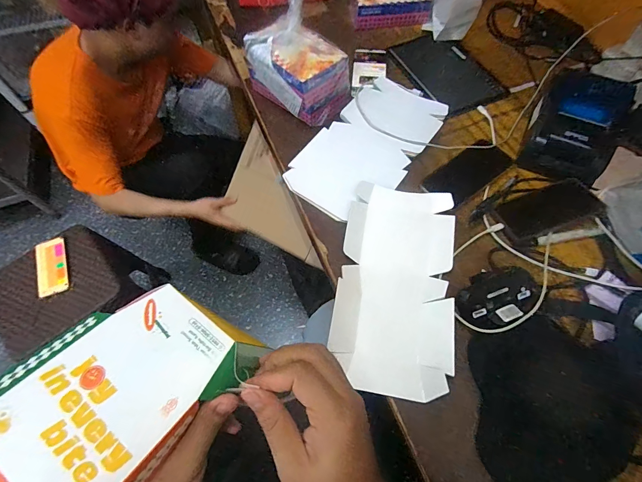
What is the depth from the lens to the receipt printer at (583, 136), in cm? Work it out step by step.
Edge pixels: (600, 75), (555, 179)
Actual span across the line of sight ≈ 19.7 cm
Span in the image = sqrt((600 - 555)^2 + (179 - 75)^2) = 113 px
Focal length ≈ 330 px
Depth = focal length * actual span / span in the image = 330 * 19.7 / 113 = 57.5 cm
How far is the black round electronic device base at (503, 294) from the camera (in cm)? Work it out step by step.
Edge pixels: (455, 298), (538, 298)
Actual span across the line of sight ≈ 12.0 cm
Span in the image = 538 - 455 = 83 px
Depth = focal length * actual span / span in the image = 330 * 12.0 / 83 = 47.7 cm
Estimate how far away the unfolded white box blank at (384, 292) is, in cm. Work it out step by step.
Edge pixels: (414, 192), (385, 395)
Actual span across the line of sight ≈ 31.3 cm
Span in the image = sqrt((414 - 385)^2 + (395 - 192)^2) = 205 px
Depth = focal length * actual span / span in the image = 330 * 31.3 / 205 = 50.4 cm
